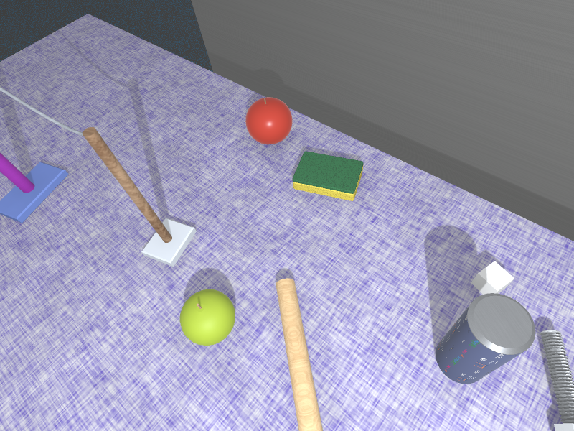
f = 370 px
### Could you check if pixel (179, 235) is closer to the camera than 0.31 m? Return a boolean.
False

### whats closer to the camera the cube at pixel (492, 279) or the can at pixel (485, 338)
The can

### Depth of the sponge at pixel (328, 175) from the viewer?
Approx. 0.564 m

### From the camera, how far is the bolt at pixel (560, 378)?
Approx. 0.379 m

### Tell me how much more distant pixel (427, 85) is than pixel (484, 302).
Approx. 0.555 m

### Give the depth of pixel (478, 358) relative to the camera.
Approx. 0.328 m

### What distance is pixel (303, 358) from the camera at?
Approx. 0.417 m

